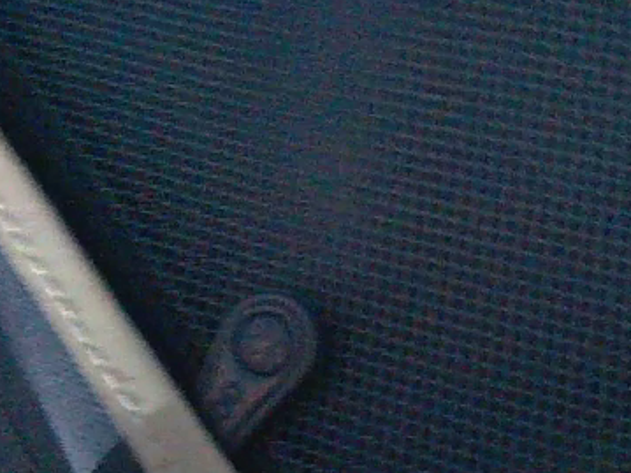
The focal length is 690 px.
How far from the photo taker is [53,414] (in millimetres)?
101

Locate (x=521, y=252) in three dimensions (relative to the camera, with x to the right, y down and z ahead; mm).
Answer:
(30, 2, 98)

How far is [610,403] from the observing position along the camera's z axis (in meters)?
0.092

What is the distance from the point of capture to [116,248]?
0.107m

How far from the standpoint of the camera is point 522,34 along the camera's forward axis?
0.342 feet

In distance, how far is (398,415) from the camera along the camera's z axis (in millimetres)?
96

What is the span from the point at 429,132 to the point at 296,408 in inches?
1.79

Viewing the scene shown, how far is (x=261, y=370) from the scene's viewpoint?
0.098 meters

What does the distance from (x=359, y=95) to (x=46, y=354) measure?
59mm

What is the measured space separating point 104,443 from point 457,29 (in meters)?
0.080

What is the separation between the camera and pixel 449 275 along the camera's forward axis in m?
0.099

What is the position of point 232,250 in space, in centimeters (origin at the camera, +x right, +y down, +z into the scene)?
(-1.2, 0.2, 10.5)

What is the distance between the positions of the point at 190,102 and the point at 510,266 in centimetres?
5.5

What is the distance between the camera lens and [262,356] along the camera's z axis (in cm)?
9.9
